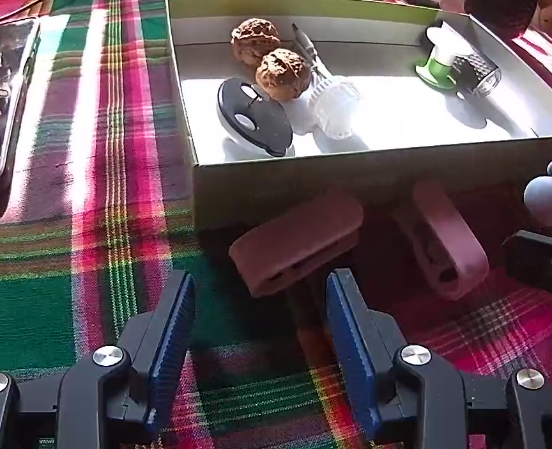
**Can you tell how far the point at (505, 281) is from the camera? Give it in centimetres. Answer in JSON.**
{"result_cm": 15.8}

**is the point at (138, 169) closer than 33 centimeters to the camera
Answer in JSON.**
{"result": true}

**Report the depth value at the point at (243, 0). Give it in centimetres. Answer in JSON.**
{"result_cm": 21.2}

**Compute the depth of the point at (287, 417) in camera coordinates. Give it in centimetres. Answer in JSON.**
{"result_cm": 11.6}

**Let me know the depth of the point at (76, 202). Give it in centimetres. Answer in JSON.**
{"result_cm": 15.0}

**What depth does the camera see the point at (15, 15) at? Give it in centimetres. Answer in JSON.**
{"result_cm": 22.0}

